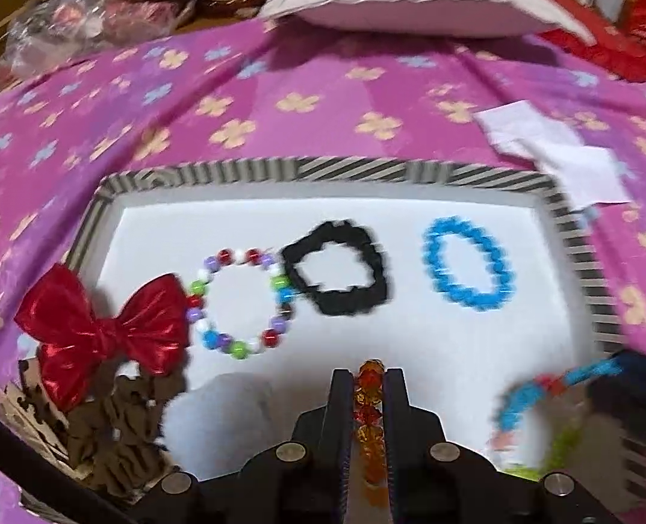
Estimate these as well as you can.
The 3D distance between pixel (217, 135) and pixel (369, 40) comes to 10.2 inches.
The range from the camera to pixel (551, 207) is 8.9 inches.
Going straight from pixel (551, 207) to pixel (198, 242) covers 9.7 inches.
